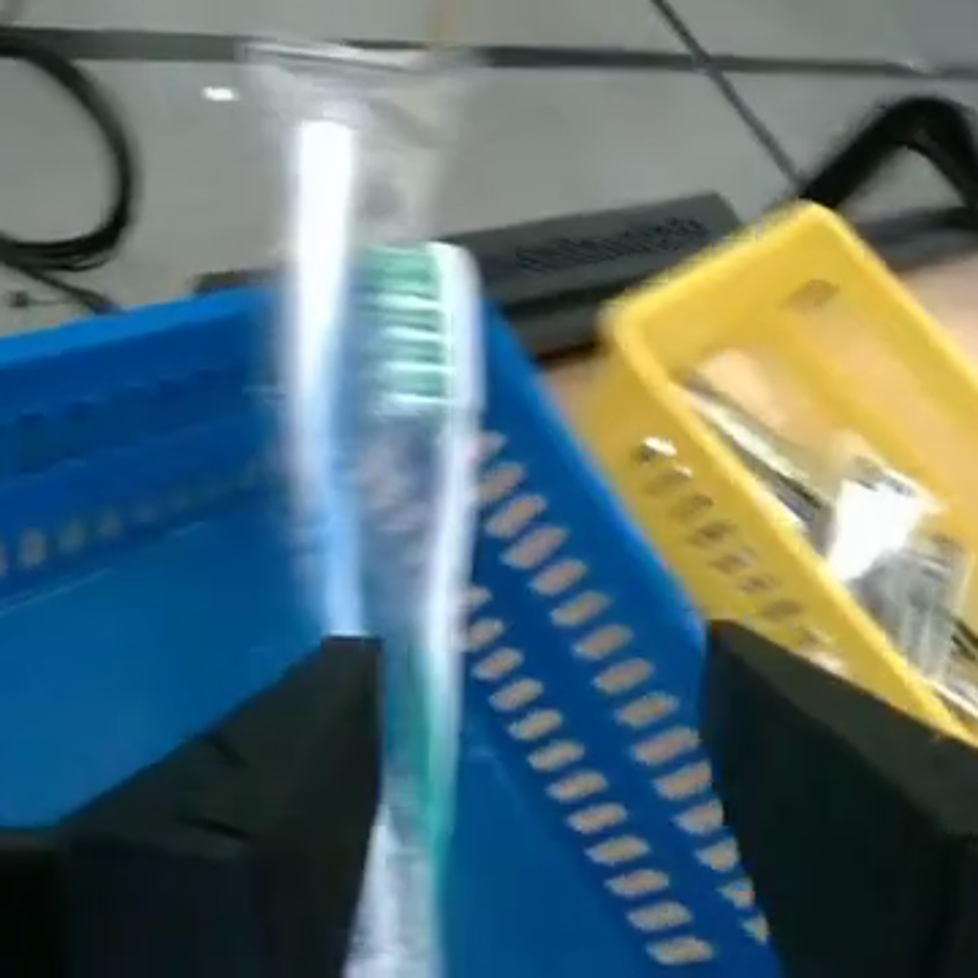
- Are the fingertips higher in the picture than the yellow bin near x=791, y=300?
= no
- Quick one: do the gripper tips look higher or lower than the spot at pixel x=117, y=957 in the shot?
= higher
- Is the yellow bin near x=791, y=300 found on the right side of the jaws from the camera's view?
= yes
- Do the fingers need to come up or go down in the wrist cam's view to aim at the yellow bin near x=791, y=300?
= up
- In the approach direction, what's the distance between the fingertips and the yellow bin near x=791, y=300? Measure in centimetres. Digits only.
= 16.3
